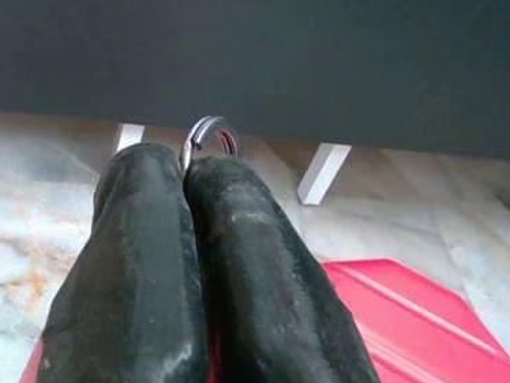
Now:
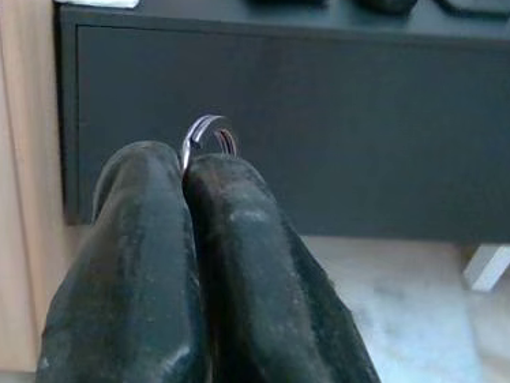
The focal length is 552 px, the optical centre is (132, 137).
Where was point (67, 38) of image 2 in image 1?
out of view
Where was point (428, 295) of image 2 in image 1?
hidden
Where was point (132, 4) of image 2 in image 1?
out of view
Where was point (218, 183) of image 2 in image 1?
on the gripper
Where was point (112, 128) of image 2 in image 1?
out of view
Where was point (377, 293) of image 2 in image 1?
hidden
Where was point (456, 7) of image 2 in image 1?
out of view
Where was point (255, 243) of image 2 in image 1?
on the gripper
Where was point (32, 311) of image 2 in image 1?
out of view
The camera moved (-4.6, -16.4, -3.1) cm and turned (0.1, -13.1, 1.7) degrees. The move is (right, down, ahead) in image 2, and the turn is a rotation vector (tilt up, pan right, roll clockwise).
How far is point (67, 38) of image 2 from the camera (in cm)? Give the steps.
Same point in image 1: out of view, so can't triangulate
Depth by eye: about 61.0 cm
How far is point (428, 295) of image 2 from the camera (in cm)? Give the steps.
Same point in image 1: hidden, so can't triangulate
Depth by eye: about 98.2 cm
